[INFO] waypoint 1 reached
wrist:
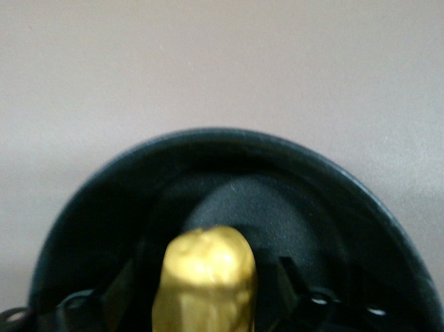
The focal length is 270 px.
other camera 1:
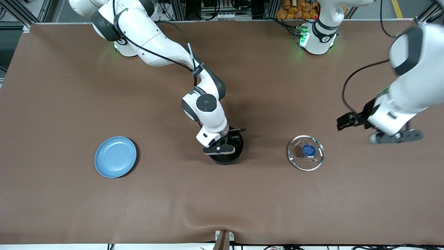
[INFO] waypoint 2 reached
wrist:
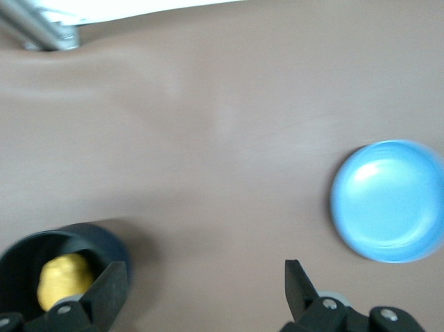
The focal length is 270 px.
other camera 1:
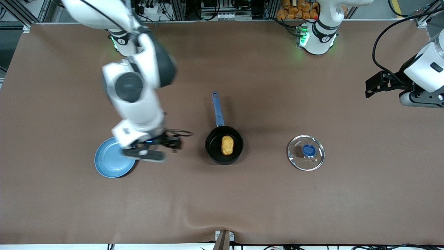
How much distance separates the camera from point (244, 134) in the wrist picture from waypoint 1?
105 mm.

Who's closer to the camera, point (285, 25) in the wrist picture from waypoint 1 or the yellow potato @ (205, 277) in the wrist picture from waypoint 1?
The yellow potato @ (205, 277) in the wrist picture from waypoint 1.

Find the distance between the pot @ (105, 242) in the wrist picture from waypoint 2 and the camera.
381 mm.

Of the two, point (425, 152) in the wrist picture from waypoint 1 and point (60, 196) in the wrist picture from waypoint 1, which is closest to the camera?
Point (425, 152) in the wrist picture from waypoint 1.

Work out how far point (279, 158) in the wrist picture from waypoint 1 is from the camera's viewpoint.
123 mm.

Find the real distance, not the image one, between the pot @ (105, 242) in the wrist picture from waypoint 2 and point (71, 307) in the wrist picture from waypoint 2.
303 mm.

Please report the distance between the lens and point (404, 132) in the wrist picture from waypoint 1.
178 mm.

